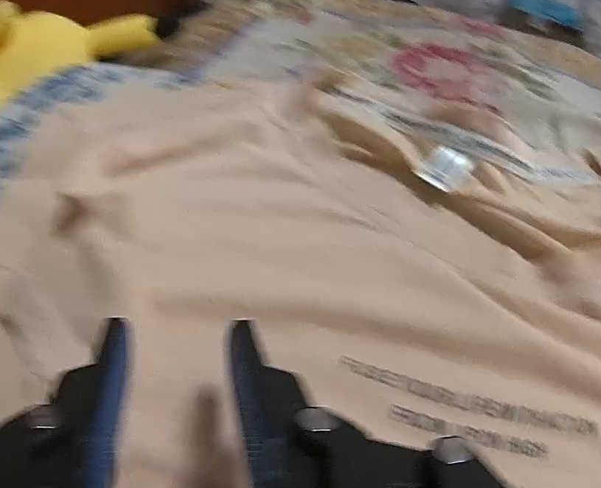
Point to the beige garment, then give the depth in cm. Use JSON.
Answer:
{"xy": [335, 242], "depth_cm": 19.9}

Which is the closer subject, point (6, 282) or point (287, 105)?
point (6, 282)

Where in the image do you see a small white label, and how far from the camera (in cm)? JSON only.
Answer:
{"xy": [443, 166], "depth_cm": 22.6}

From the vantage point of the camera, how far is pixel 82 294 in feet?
0.562

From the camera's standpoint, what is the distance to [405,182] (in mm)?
226

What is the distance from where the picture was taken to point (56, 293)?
0.555 feet

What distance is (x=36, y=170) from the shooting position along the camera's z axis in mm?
202

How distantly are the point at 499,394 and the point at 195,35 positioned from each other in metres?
0.888

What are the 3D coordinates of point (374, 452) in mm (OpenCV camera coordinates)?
(16, 39, 80)

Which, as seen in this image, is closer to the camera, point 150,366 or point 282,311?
point 150,366

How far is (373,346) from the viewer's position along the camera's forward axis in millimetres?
167

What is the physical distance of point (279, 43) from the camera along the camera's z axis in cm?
92.2

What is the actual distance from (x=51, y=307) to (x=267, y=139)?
0.457ft

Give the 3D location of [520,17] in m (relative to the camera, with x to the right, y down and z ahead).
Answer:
(0.869, -0.782, 1.401)

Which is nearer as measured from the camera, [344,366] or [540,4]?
[344,366]

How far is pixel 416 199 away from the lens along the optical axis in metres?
0.220

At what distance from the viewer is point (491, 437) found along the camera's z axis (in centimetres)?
14.5

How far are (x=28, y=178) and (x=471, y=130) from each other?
235 millimetres

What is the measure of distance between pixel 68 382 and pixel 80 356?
0.072m
